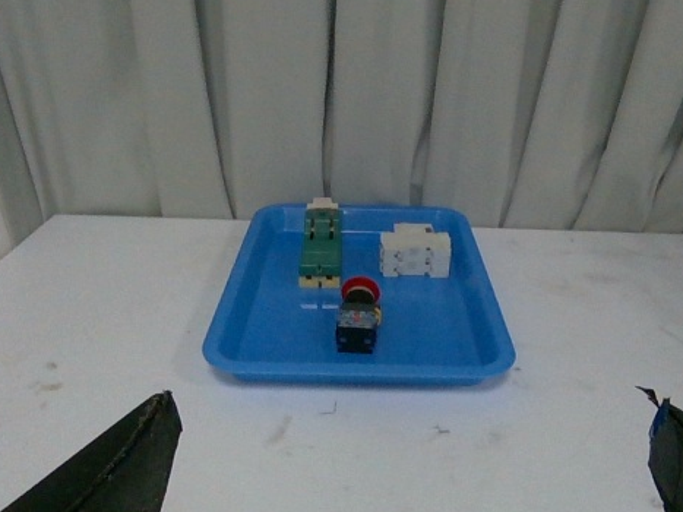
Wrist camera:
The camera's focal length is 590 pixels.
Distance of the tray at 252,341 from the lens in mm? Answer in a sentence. It's 539 mm away.
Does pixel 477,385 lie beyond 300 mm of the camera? yes
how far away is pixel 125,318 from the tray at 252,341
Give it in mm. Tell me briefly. Just about 136 mm.
